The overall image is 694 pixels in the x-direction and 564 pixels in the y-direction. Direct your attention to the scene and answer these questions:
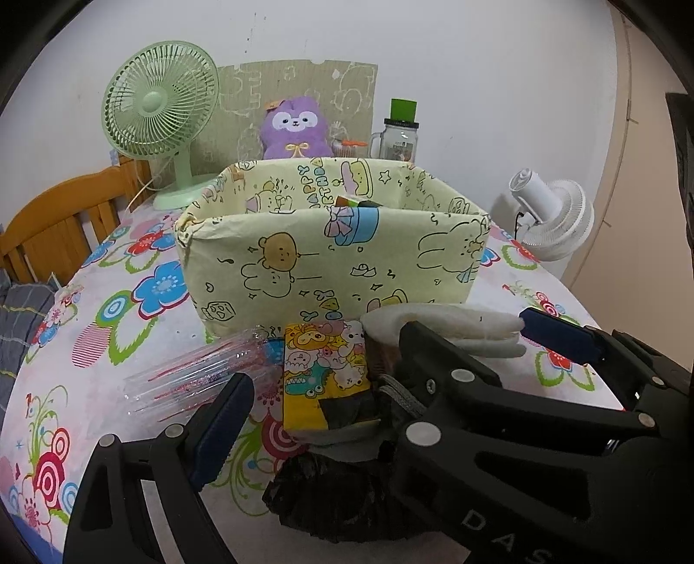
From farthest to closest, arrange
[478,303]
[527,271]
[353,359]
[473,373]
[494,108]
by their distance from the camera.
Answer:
[494,108] > [527,271] > [478,303] > [353,359] > [473,373]

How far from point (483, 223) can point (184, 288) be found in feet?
0.864

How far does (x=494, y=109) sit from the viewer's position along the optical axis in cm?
52.7

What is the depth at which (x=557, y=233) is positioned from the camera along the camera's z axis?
545 millimetres

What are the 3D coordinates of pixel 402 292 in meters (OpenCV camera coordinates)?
(0.035, -0.007, 0.175)

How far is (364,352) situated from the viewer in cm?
15.8

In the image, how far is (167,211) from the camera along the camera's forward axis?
1.268ft

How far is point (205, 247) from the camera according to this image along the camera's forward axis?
0.401 ft

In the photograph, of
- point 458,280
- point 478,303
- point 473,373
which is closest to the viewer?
point 473,373

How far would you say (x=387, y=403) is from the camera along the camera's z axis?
5.15 inches

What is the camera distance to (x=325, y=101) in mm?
478

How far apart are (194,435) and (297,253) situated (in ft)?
0.328

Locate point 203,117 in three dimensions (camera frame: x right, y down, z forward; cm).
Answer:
(-23.8, -30.2, 30.8)

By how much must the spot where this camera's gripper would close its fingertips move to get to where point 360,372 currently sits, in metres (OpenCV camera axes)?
(0.006, 0.004, 0.016)

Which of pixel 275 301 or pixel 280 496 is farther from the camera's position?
pixel 275 301

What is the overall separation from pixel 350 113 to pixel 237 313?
1.876 feet

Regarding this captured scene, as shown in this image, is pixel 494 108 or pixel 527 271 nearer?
pixel 527 271

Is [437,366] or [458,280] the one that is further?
[458,280]

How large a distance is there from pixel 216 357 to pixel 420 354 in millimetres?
120

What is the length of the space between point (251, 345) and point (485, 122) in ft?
2.635

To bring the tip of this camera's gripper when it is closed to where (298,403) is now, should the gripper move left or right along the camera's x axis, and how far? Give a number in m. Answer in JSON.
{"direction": "left", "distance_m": 0.026}

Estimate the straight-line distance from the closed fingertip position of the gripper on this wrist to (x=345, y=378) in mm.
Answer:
14

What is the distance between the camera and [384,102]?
49.9 centimetres

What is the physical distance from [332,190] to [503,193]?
740mm

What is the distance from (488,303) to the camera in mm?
236

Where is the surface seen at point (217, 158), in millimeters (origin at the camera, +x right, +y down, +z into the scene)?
(-311, -340, 505)

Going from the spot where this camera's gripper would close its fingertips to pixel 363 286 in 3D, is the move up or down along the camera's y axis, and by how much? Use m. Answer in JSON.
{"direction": "up", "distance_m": 0.045}
